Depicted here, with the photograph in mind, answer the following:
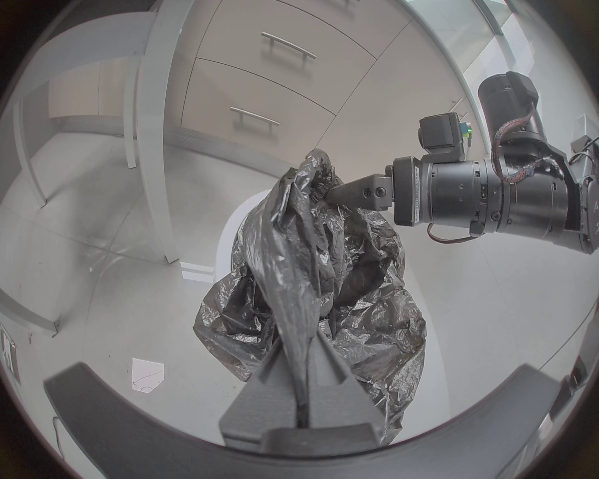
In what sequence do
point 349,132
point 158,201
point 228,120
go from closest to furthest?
point 158,201 → point 228,120 → point 349,132

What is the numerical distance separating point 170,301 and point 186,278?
59mm

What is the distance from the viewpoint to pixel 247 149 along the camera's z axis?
1.708 feet

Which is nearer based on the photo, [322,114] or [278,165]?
[322,114]

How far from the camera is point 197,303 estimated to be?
11.01 inches

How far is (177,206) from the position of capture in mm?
369

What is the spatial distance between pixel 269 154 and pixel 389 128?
44.7cm

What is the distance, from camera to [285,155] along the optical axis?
536 mm

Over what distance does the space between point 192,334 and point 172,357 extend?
58mm

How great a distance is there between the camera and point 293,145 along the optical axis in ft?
1.673

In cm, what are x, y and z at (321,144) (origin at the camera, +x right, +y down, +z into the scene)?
(7.9, -33.8, 51.5)

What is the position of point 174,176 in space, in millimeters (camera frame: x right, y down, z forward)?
(-392, -201, 409)

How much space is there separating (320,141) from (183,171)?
47.5 centimetres

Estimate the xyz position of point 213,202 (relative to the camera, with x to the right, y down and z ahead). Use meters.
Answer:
(-0.253, -0.114, 0.438)

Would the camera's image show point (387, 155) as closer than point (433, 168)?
No

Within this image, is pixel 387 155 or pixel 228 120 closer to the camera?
pixel 228 120

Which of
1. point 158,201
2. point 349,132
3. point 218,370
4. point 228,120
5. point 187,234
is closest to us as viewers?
point 158,201

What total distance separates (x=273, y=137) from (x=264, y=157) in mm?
110

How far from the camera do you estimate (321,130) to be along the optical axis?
470 millimetres

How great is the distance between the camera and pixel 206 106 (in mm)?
354

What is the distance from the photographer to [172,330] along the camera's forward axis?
0.742 ft

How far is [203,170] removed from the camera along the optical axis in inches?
19.06

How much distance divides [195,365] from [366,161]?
0.796 metres
